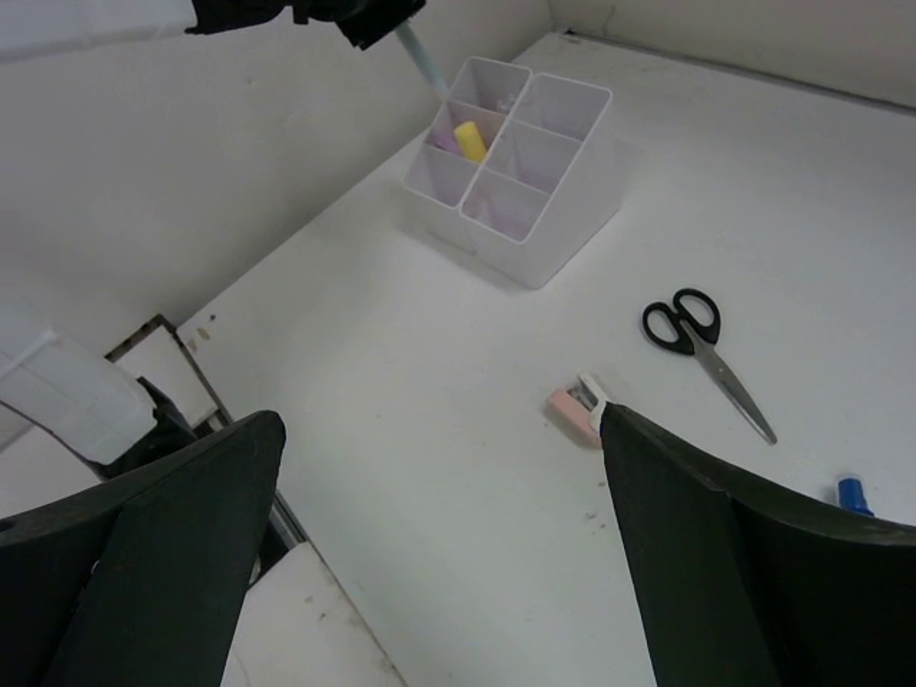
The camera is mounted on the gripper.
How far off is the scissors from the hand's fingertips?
Roughly 39.4cm
